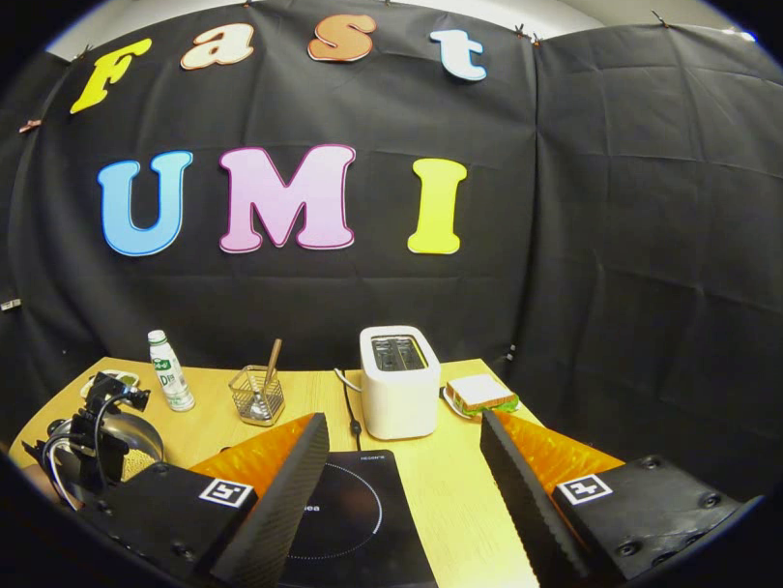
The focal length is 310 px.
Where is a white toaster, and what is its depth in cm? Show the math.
Position in the image: (399, 384)
Opposite edges: (361, 383), (439, 381)
Apparent size = √((439 - 361)² + (383 - 381)²) = 78 px
Actual size ≈ 12.3 cm
Distance from the camera = focal length · actual size / apparent size = 310 · 12.3 / 78 = 48.9 cm
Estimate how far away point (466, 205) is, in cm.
92.5
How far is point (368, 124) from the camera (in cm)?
78.8
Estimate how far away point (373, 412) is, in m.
0.474
